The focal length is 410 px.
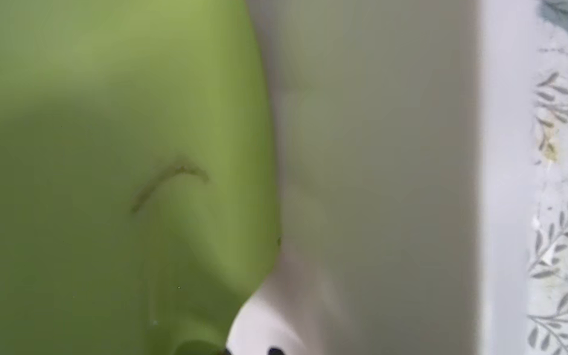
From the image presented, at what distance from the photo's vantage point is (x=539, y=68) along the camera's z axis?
0.136 m

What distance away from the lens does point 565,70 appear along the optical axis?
0.139 meters

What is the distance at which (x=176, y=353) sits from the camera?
7.4cm

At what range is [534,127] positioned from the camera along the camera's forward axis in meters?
0.140

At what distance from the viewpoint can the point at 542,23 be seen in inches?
5.23

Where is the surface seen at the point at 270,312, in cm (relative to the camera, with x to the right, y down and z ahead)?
(-0.5, 3.7, 12.4)

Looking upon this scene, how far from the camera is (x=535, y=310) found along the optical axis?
158 millimetres

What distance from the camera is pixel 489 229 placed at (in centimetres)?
5.1

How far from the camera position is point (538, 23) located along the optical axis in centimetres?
13.2

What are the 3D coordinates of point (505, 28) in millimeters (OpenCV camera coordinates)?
(22, -15, 47)

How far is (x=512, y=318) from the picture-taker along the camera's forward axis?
156mm
